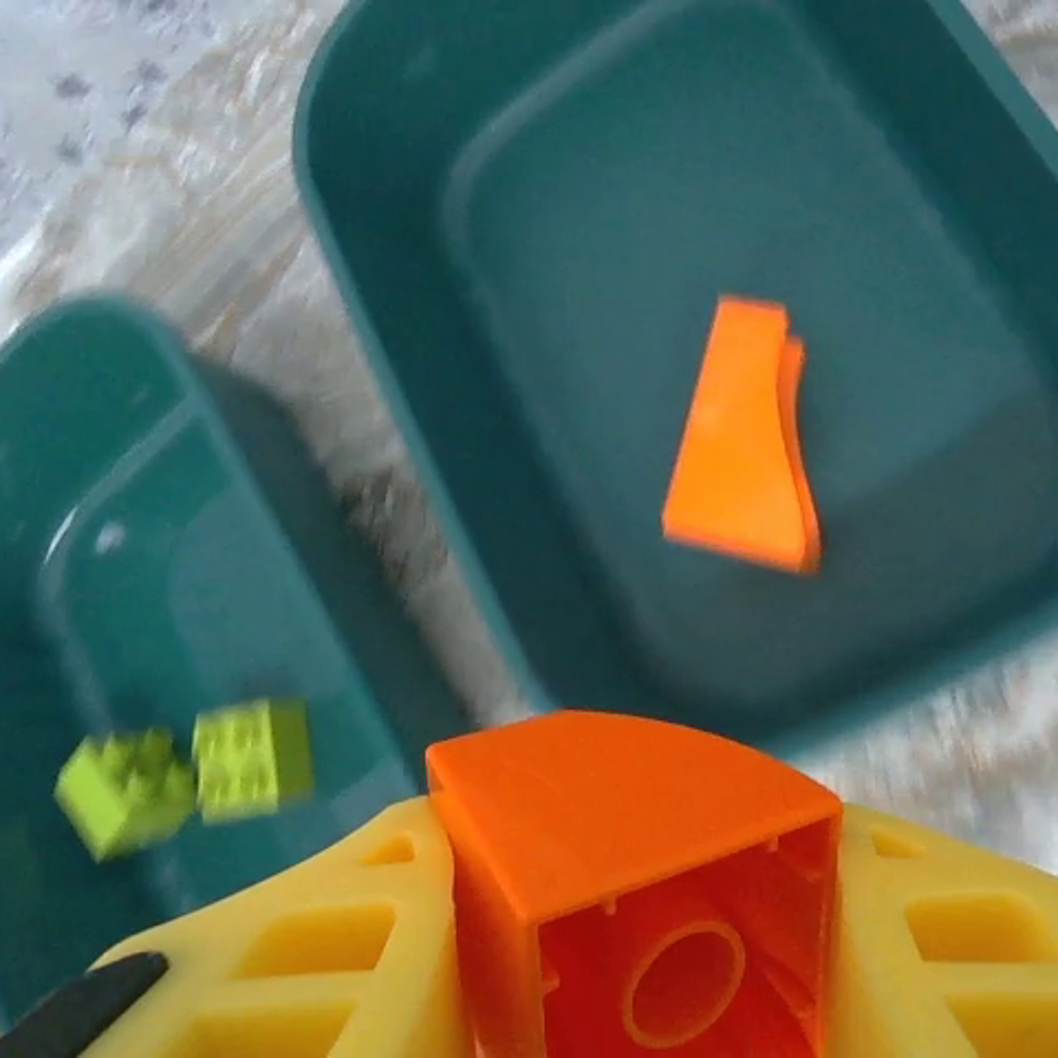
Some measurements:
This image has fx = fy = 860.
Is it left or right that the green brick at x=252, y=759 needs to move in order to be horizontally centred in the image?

right

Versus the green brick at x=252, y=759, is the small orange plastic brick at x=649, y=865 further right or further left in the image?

right

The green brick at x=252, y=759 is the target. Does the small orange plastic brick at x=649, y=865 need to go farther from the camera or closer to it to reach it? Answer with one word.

farther

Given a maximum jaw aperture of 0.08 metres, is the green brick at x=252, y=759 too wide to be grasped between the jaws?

no

